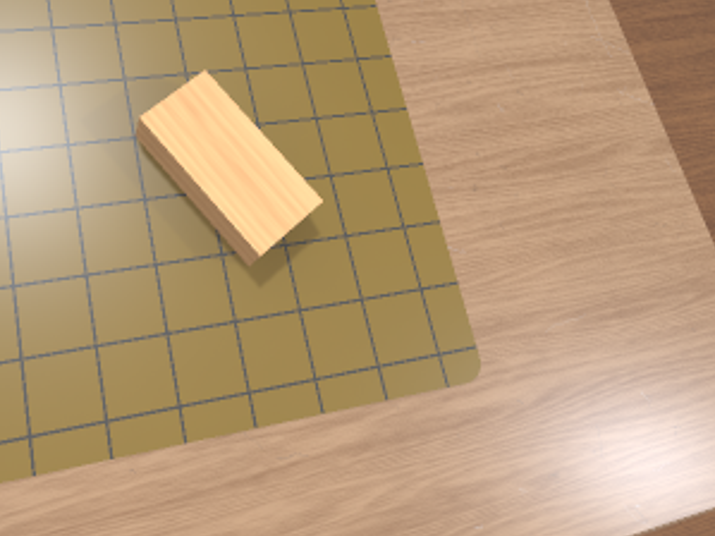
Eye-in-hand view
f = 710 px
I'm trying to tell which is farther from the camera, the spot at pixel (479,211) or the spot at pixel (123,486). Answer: spot at pixel (479,211)
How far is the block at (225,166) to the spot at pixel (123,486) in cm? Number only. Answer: 14.5
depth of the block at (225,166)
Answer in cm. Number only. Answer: 32.0
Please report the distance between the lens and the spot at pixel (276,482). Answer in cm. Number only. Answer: 32.3
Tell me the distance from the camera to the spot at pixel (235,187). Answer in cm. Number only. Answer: 32.0
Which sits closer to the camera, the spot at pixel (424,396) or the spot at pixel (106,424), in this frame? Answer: spot at pixel (106,424)
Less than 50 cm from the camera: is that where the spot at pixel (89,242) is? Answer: Yep.
